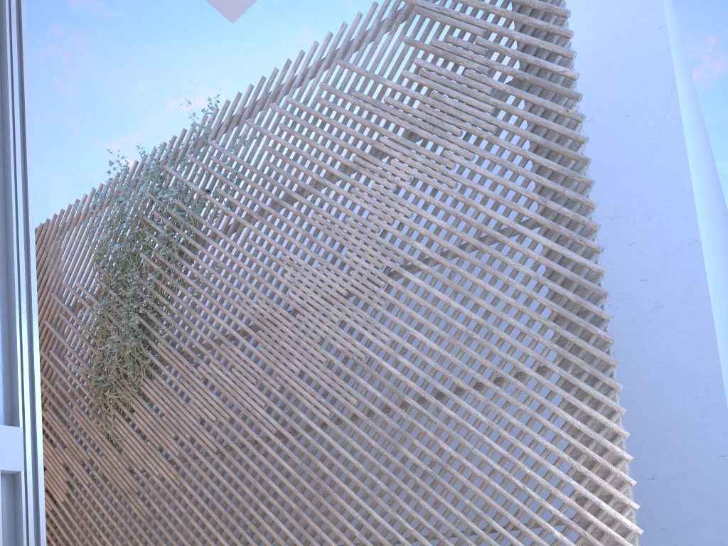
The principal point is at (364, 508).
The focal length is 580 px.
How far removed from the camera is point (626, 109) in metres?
3.67

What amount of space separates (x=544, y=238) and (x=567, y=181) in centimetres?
33

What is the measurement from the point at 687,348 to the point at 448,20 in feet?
7.44

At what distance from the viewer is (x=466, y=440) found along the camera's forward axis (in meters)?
3.08

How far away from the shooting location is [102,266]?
4.85 metres

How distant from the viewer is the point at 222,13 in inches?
131

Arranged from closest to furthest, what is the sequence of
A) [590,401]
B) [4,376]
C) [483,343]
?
[4,376] → [590,401] → [483,343]

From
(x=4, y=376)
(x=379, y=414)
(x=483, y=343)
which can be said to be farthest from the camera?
(x=379, y=414)

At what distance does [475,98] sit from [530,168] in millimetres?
1078

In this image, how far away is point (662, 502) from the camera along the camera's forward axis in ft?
11.5

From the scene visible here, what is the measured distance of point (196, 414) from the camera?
412 centimetres

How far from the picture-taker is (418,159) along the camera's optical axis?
328cm

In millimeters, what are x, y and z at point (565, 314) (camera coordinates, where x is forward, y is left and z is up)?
(2832, -976, 937)

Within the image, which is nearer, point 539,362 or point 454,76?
point 539,362

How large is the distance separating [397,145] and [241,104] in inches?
58.5

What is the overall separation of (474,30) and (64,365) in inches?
153

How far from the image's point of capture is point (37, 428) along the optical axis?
86.8 inches

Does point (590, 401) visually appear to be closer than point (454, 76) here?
Yes

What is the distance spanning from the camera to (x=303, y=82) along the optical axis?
12.9 feet

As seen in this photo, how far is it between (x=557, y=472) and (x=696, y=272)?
65.9 inches

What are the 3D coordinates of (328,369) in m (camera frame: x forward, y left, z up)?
(3.55, 0.21, 0.84)

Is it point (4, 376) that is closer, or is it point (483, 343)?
point (4, 376)

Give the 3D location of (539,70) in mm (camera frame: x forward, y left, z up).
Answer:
(3024, -906, 2265)
